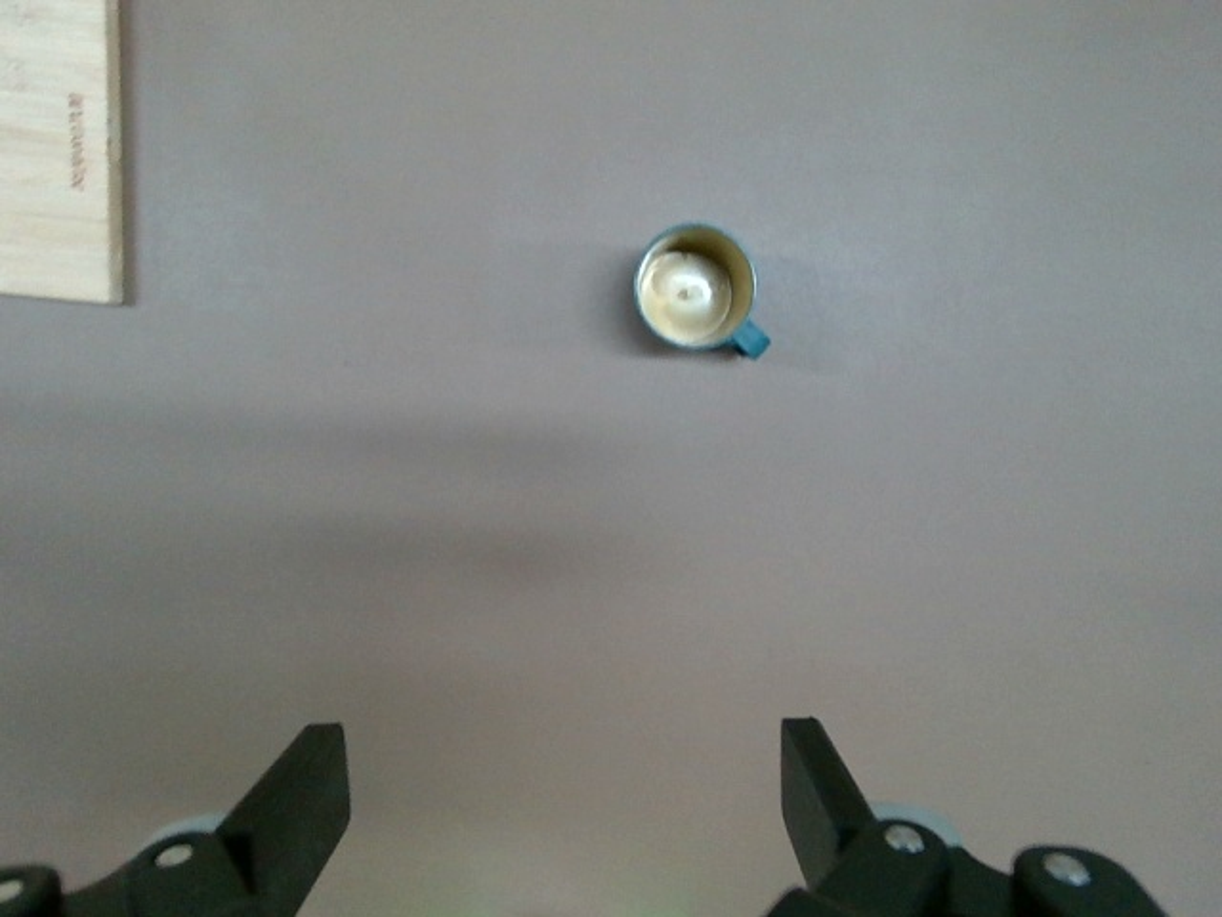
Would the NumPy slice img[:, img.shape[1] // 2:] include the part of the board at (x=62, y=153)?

no

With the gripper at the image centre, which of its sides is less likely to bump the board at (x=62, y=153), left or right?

right

